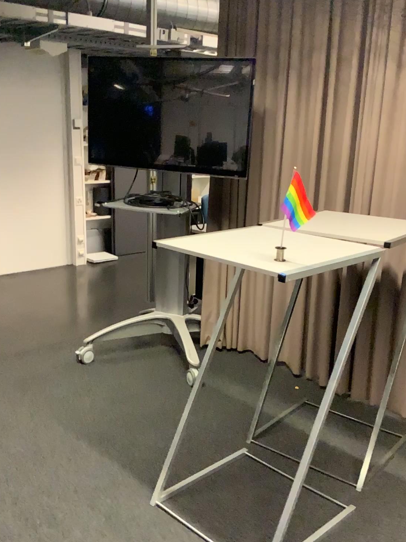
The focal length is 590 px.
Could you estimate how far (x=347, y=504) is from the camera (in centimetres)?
243

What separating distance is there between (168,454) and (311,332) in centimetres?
126

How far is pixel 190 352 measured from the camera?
134 inches

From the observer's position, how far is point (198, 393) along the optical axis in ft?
11.1

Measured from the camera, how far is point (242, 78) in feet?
10.9

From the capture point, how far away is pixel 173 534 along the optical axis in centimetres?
221

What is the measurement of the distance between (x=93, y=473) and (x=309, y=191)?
1955 mm

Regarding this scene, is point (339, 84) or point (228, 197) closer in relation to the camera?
point (339, 84)

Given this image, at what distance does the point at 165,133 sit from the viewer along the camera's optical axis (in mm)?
3571

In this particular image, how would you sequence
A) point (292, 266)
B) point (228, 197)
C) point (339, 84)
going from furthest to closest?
point (228, 197), point (339, 84), point (292, 266)

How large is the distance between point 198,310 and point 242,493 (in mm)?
1676

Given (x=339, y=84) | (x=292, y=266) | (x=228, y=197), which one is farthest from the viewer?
(x=228, y=197)

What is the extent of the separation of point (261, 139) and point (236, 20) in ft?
2.36

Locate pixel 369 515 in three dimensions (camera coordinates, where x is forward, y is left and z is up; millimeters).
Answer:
(2369, -675, -989)

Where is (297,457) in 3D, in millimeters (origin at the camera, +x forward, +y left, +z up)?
(2780, -451, -884)

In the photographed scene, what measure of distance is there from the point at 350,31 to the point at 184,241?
5.62ft

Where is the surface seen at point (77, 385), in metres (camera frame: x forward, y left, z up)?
(3.42, 0.74, -0.67)

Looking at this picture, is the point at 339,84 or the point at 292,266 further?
the point at 339,84

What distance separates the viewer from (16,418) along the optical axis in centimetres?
301

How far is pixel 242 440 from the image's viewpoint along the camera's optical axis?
9.40 feet

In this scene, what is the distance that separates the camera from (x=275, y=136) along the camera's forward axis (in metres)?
3.62

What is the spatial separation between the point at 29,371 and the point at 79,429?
2.63ft
